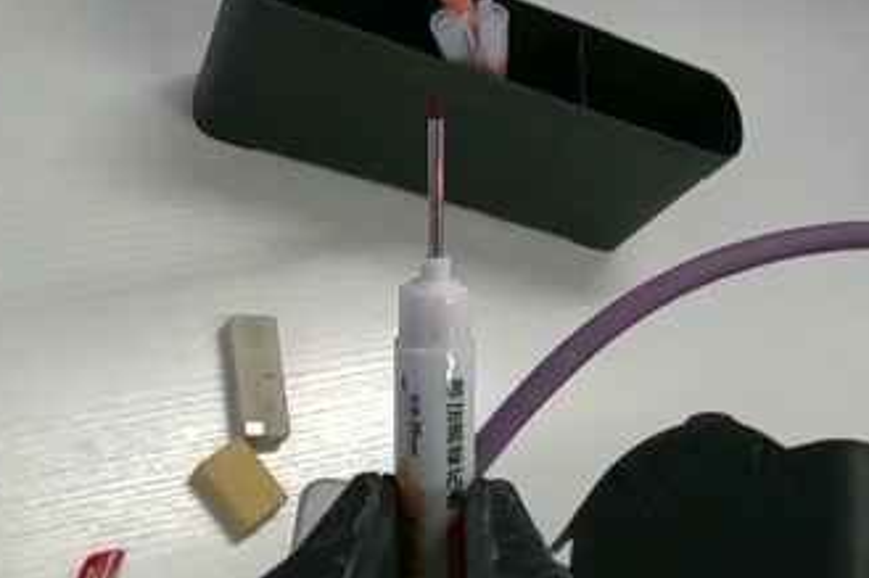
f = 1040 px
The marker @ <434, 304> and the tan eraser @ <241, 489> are 28.2 cm apart.
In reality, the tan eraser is 2.5 cm wide.
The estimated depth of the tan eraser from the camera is 39.9 cm.
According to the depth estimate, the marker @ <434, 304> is 13.5 cm from the camera.
